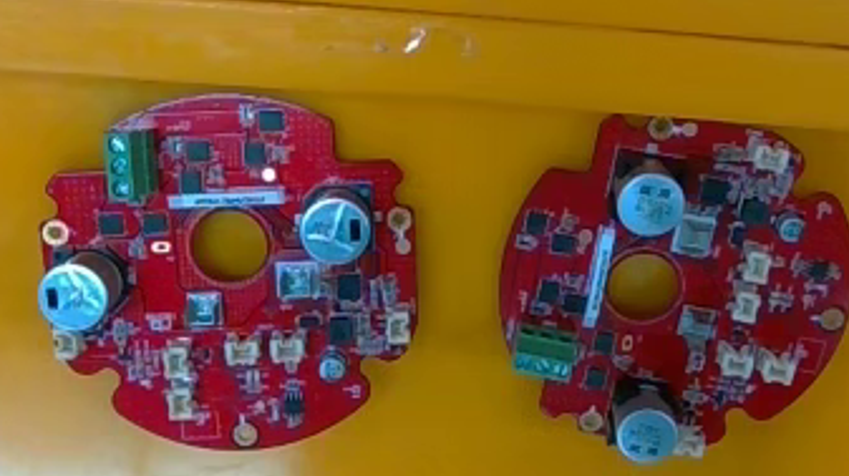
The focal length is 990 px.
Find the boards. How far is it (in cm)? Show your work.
Pixel: (225, 270)
Endpoints: (46, 273), (414, 273)
Apparent size = 414 - 46 = 368 px
Physical size ≈ 8.7 cm
Distance from the camera = focal length · physical size / apparent size = 990 · 8.7 / 368 = 23.4 cm
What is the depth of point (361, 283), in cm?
25.0
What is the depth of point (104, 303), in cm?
23.2
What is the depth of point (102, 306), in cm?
23.1
